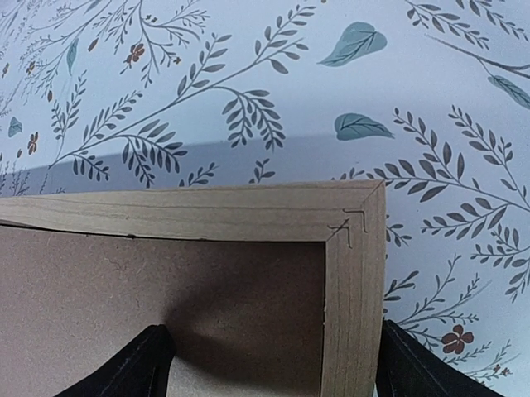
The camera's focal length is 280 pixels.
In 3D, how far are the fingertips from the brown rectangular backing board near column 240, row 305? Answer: About 1.9cm
